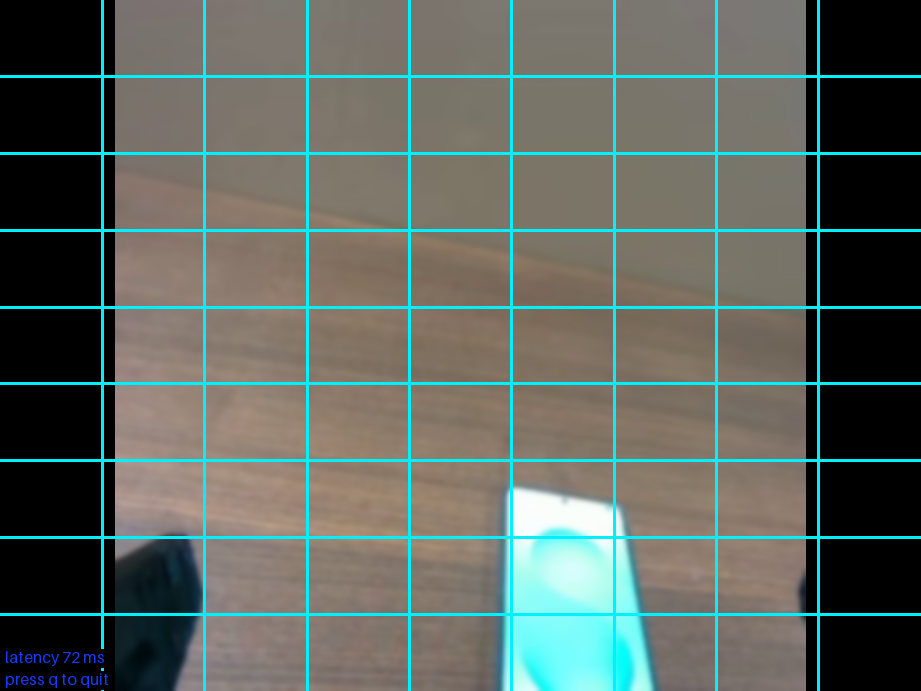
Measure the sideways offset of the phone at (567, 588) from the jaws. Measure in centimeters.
Right: 3.0 cm

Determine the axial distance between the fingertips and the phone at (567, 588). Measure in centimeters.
Approximately 14.7 cm

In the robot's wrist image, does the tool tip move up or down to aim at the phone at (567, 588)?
Down

